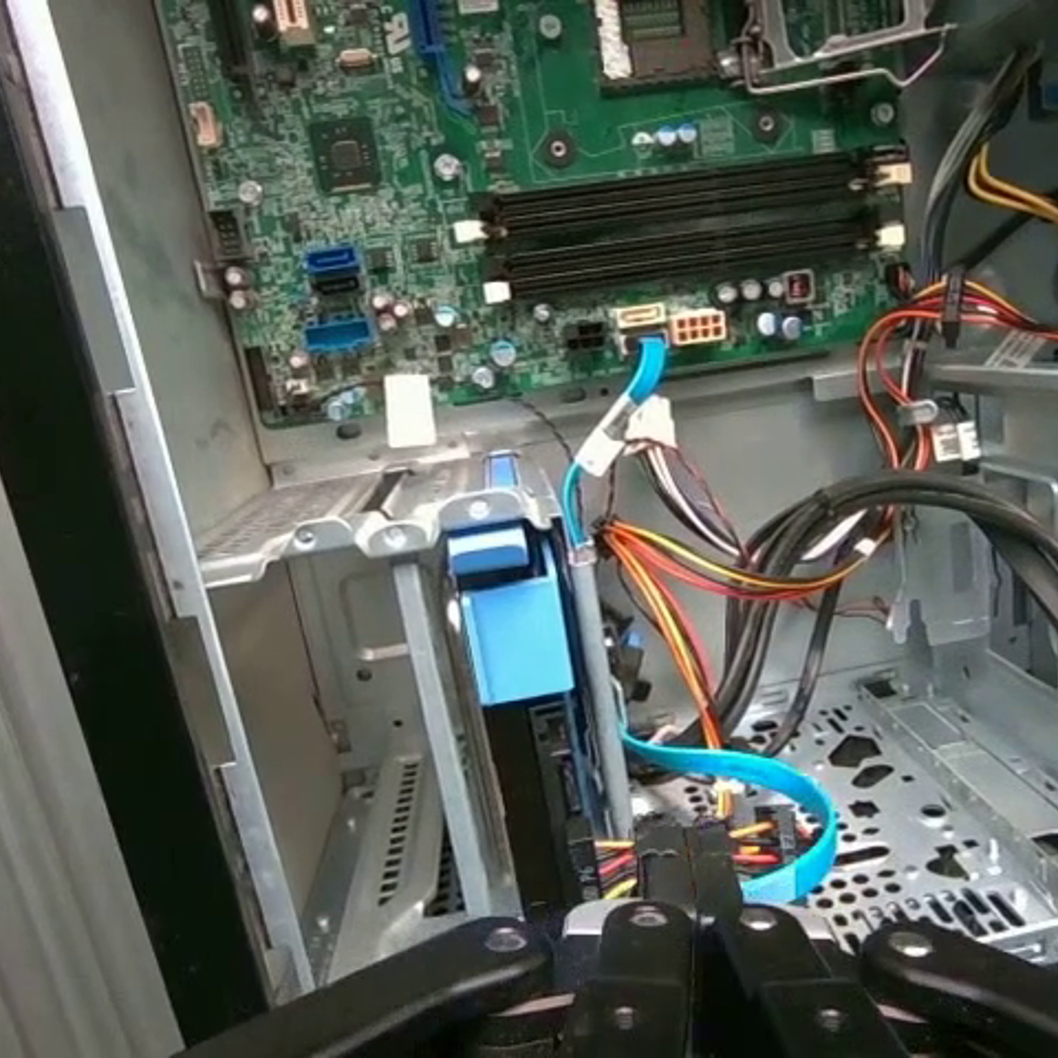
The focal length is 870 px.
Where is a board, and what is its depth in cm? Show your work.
Location: (333, 148)
Opposite edges: (209, 215), (894, 133)
Size in pixels = sqrt((894 - 209)**2 + (215 - 133)**2) = 690 px
True size ~ 24.4 cm
Distance = focal length * true size / size in pixels = 870 * 24.4 / 690 = 30.8 cm
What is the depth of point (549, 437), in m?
0.335
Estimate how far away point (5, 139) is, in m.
0.144
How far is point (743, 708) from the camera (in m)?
0.304
